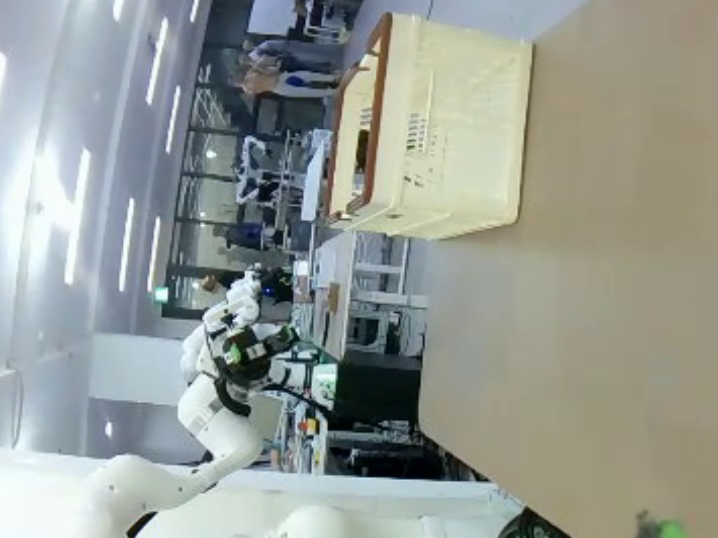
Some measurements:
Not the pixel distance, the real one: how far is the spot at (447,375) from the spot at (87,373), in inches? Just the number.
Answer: 201.0
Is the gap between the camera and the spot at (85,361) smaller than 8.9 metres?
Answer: Yes.
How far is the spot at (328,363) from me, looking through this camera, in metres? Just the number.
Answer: 3.299
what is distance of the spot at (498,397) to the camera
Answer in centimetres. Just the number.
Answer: 91.9
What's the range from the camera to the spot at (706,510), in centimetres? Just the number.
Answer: 47.9
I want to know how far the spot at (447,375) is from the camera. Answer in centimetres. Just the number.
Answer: 114.3
